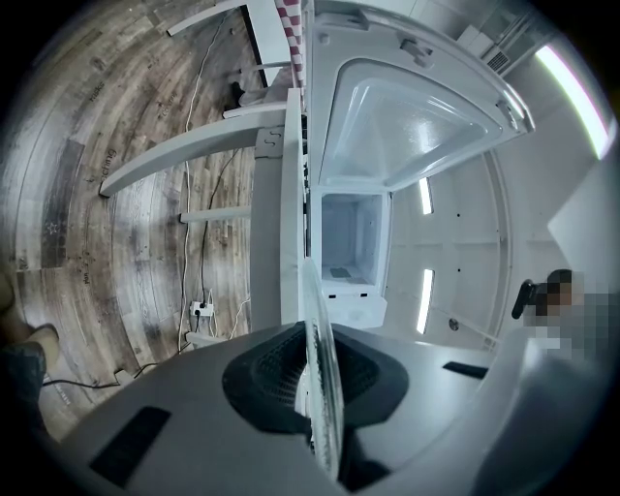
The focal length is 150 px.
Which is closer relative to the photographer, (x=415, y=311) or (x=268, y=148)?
(x=268, y=148)

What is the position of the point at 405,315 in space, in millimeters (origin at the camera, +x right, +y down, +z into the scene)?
(2598, 1825, 3447)

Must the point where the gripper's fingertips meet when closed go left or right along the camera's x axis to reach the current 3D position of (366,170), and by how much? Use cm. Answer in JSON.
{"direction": "right", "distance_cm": 10.5}

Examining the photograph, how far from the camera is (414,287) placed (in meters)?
3.420

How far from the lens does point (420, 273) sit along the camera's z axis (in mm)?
3229

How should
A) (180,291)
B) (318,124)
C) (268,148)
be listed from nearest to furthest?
(318,124) < (268,148) < (180,291)

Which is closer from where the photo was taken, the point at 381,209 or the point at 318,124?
the point at 318,124

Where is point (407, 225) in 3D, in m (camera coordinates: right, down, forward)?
(2.803, -0.726, 3.810)

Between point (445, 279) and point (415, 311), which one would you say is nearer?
point (445, 279)

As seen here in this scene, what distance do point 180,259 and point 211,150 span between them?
75.0 centimetres

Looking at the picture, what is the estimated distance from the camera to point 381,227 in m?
0.399

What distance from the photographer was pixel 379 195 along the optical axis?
15.36 inches

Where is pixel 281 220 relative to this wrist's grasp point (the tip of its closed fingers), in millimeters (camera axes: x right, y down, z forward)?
(-45, -90, 65)

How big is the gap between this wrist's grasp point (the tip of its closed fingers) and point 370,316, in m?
0.382

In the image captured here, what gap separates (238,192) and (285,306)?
5.031 ft

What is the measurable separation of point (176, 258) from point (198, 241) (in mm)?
211

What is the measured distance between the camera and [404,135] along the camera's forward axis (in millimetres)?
140

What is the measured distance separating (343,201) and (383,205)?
245 millimetres

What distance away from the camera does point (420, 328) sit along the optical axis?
214.9cm

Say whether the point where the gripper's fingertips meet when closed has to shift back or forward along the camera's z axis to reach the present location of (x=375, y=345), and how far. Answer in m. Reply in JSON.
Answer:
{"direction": "back", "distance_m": 0.043}

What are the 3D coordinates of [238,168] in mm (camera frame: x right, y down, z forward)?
(-758, -849, 1300)

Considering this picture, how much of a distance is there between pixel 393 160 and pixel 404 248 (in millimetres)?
4591

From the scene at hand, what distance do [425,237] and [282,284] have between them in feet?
13.536

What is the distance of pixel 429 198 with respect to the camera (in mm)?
2138

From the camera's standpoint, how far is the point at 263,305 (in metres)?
0.188

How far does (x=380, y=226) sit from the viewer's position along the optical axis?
1.317 feet

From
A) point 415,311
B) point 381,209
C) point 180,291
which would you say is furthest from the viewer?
point 415,311
